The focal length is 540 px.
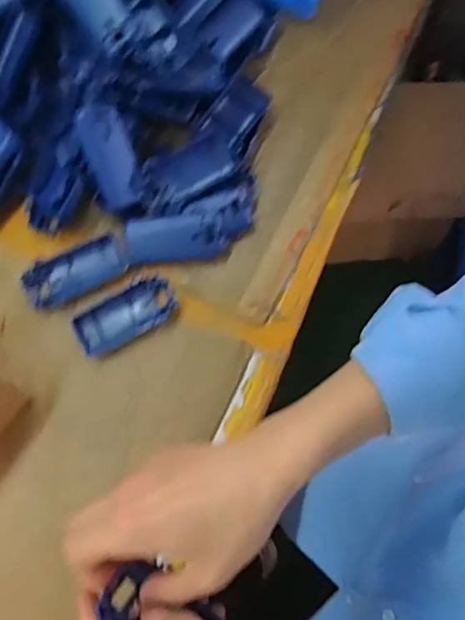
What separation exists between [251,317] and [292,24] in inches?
13.55

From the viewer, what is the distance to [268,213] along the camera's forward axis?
1.797 feet

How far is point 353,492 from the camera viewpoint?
0.561 meters

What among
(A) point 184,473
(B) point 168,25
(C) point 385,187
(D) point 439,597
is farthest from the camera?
(C) point 385,187

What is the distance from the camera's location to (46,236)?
1.858 feet

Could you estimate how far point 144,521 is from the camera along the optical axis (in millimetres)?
307

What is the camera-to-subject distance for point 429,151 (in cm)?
101.8

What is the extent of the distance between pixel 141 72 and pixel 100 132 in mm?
67

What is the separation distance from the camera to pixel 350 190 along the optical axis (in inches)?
21.58

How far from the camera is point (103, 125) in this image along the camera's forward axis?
52.7 cm

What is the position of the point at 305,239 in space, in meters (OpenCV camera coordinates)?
(0.073, -0.069, 0.530)

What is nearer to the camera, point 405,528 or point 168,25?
point 405,528

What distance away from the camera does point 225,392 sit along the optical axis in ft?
1.651

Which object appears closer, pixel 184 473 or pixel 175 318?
pixel 184 473

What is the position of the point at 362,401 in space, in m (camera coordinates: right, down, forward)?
(0.081, 0.056, 0.325)

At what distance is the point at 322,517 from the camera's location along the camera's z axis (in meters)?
0.576

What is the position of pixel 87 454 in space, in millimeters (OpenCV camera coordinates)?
(-123, 126, 491)

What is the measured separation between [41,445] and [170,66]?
1.209 feet

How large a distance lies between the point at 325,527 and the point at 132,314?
302 mm

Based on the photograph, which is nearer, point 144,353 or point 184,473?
point 184,473

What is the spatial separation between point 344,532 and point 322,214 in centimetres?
33.1

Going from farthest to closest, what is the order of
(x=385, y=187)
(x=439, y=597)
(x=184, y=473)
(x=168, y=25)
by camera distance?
1. (x=385, y=187)
2. (x=168, y=25)
3. (x=439, y=597)
4. (x=184, y=473)

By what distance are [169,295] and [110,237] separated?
84 millimetres
